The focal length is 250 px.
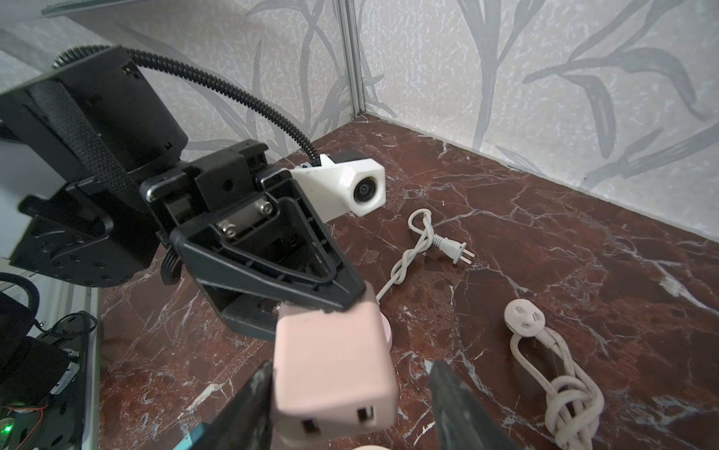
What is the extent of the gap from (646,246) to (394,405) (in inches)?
17.79

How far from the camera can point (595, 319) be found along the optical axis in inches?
11.22

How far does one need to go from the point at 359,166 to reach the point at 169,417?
0.346 metres

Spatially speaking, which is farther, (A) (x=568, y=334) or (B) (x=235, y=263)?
(A) (x=568, y=334)

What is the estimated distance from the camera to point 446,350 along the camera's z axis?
0.290 m

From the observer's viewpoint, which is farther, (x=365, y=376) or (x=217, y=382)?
(x=217, y=382)

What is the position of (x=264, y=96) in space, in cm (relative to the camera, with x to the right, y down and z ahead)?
(-21.7, -30.8, 63.9)

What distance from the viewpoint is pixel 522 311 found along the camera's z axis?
275 mm

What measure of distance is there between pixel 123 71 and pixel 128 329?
402 millimetres

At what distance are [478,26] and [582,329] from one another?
47.1cm

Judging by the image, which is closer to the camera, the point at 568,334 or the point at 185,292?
the point at 568,334

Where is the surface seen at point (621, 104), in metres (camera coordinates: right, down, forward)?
(0.383, -0.163, 0.358)

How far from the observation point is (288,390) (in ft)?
0.261

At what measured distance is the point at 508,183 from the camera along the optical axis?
17.75 inches

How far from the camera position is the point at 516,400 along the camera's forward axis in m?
0.250

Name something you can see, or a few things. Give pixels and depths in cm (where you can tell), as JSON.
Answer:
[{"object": "white two-prong cord", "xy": [453, 249]}, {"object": "pink block-shaped plug", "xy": [331, 363], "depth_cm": 8.5}]

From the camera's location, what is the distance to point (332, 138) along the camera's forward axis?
68.0 cm

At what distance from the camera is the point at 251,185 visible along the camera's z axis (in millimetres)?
137
